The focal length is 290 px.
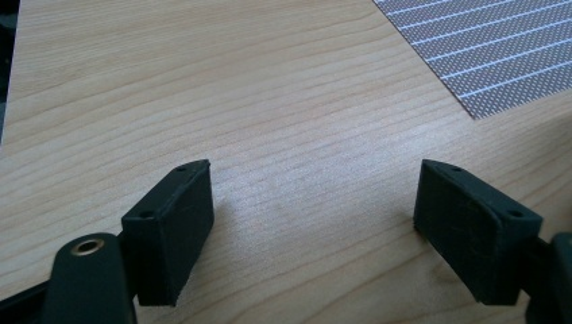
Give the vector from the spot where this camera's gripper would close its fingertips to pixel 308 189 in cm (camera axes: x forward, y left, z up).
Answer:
(-0.3, 0.1, -0.3)

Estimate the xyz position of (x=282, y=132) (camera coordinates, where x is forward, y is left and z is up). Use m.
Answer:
(0.124, 0.002, 0.013)

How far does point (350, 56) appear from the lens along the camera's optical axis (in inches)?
5.74

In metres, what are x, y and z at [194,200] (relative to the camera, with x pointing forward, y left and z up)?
(0.078, 0.024, -0.010)

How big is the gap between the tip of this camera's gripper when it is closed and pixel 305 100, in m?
0.040

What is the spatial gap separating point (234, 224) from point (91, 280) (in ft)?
0.180

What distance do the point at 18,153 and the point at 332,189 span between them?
0.421 feet

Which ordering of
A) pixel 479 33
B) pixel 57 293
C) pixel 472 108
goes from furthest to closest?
pixel 479 33, pixel 472 108, pixel 57 293

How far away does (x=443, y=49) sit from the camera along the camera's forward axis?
14.8 centimetres

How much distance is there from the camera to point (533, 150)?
119 millimetres

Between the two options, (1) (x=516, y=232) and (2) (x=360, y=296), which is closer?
(1) (x=516, y=232)

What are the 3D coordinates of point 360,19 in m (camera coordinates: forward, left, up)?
(0.160, -0.041, 0.078)

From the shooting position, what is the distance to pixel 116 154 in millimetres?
119

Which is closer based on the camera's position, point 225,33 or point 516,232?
point 516,232

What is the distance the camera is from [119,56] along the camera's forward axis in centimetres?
14.6

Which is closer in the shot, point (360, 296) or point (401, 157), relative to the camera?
point (360, 296)

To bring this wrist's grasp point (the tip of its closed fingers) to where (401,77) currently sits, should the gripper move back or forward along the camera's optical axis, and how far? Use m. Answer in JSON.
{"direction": "forward", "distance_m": 0.025}

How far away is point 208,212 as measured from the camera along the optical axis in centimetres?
9.1

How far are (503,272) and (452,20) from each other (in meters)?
0.146

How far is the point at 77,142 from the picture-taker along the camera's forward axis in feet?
0.399

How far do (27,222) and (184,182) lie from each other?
75 mm

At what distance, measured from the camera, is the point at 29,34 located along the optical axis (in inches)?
6.07

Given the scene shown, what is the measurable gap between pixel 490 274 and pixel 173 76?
0.141 m

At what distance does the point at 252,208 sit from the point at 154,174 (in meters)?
0.042

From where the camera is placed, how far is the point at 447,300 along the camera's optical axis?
0.092 metres

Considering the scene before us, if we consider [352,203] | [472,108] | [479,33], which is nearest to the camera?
[352,203]

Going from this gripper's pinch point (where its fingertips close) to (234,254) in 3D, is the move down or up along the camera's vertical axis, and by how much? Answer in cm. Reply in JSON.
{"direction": "down", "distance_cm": 2.4}
